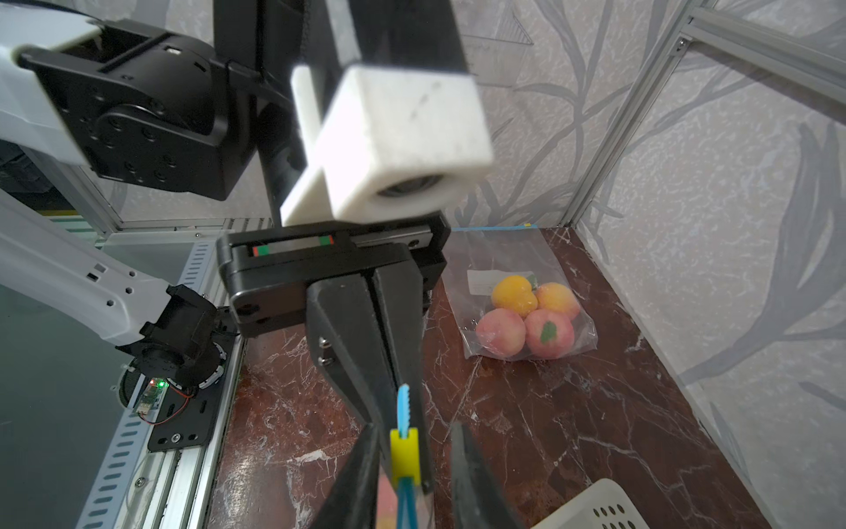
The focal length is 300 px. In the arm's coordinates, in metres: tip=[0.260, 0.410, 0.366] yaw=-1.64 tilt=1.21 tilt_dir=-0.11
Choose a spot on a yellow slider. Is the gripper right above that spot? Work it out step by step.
Yellow slider: at (406, 453)
Going straight down, the gripper lands at: (415, 436)
Offset right in the image ≈ -0.003 m
Offset up in the image ≈ -0.006 m
Image right, in the arm's axes = (cos(yaw), sin(yaw)) = (cos(-1.64), sin(-1.64)) = (-0.069, -0.998)
Image up, in the arm's axes = (-sin(yaw), cos(yaw)) = (0.998, -0.069)
Move = offset right · image right + offset up · image up = -0.003 · (-0.069, -0.998) + (-0.006) · (0.998, -0.069) = (-0.006, 0.003) m
Goal = tip + move = (0.260, 0.410) + (-0.006, 0.003) = (0.254, 0.413) m
Length of the move = √((-0.006)² + 0.003²) = 0.007 m
Lined up (within 0.02 m)? 0.007 < 0.02, so yes
